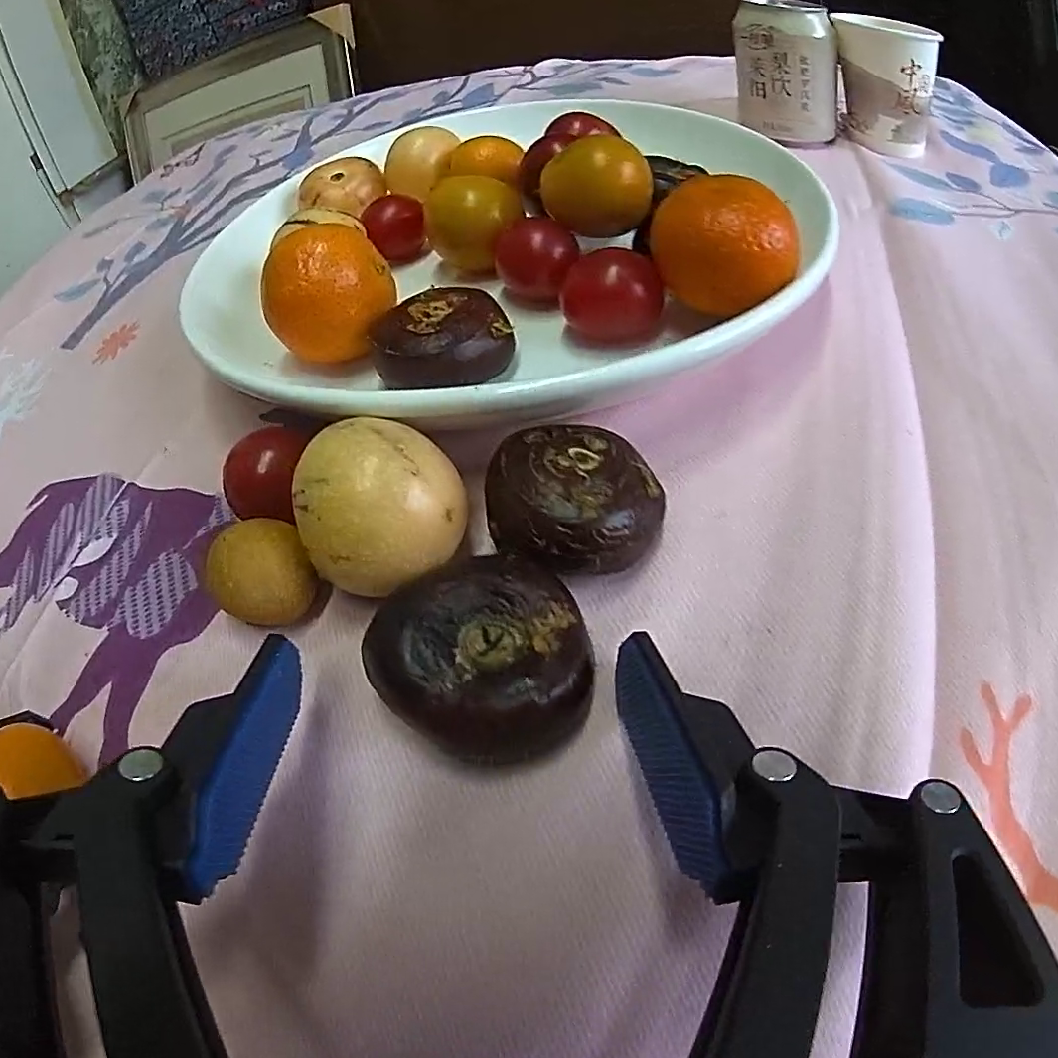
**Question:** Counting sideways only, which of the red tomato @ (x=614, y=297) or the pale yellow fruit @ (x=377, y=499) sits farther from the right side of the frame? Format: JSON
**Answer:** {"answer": "the pale yellow fruit"}

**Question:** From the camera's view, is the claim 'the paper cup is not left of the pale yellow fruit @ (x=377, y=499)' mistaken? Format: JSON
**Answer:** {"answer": "no"}

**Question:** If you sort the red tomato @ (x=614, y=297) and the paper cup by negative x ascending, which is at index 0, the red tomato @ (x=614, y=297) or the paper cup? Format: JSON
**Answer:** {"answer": "the paper cup"}

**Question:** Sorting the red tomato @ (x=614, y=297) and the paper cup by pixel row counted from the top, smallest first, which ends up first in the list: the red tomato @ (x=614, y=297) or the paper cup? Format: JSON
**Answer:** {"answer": "the paper cup"}

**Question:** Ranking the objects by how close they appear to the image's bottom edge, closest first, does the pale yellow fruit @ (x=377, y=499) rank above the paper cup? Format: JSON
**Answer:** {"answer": "yes"}

